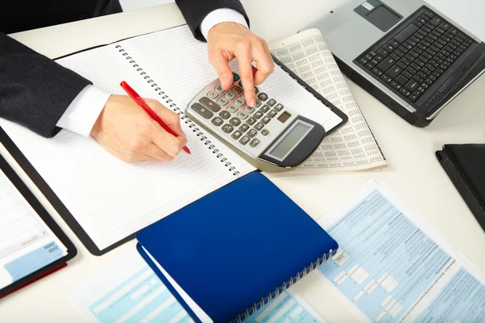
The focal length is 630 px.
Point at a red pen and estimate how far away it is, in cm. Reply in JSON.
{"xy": [148, 110], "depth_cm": 79.3}
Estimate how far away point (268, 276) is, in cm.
74.6
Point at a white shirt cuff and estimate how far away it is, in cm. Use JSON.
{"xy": [84, 111], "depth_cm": 79.8}
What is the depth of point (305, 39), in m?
0.99
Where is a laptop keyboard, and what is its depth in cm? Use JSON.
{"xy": [415, 54], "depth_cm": 103.0}
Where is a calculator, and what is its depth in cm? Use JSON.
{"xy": [255, 126], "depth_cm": 85.0}
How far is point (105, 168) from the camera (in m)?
0.79
